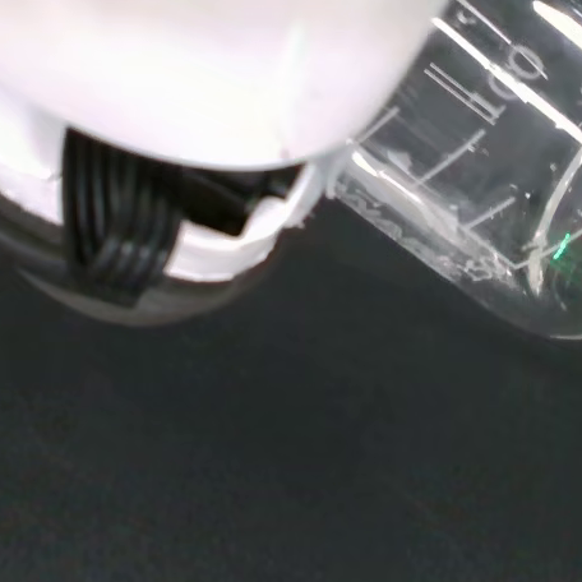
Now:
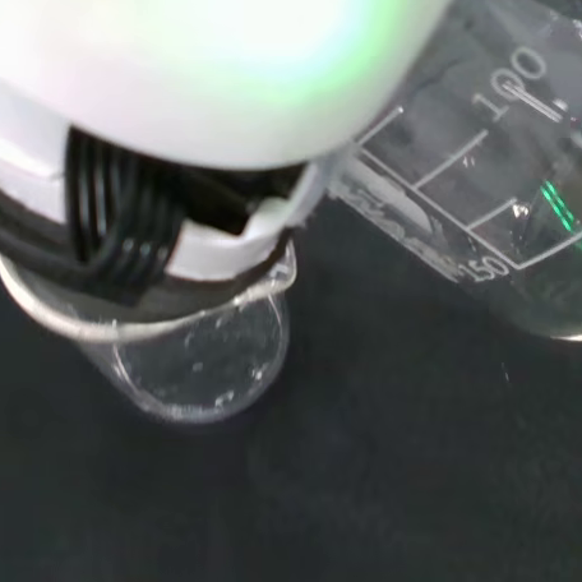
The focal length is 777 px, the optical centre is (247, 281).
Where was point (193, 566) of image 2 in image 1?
[58, 331]
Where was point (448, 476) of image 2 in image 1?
[307, 247]
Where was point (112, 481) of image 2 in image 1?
out of view
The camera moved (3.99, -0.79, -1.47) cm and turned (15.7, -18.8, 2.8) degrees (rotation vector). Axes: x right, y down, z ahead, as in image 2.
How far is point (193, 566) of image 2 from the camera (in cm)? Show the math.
Same point in image 1: (58, 331)
Lens distortion: small
Corrected for the turn = (58, 331) rotated by (-15.7, 18.8, -2.8) degrees = (323, 555)
Parallax in x = 323 - 193 = 130 px
Pixels from centre = 323 - 247 = 76 px
Depth = (focal length · move right - pixels from centre · move ahead) / parallax = (777 · 3.99 - 76 · (-1.47)) / 130 = (3100.23 - (-111.72)) / 130 = 3211.95 / 130 = 24.7 cm
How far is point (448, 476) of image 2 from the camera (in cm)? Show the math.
Same point in image 1: (307, 247)
Lens distortion: small
Corrected for the turn = (307, 247) rotated by (-15.7, 18.8, -2.8) degrees = (591, 461)
Parallax in x = 591 - 448 = 143 px
Pixels from centre = 591 - 247 = 344 px
Depth = (focal length · move right - pixels from centre · move ahead) / parallax = (777 · 3.99 - 344 · (-1.47)) / 143 = (3100.23 - (-505.68)) / 143 = 3605.91 / 143 = 25.2 cm
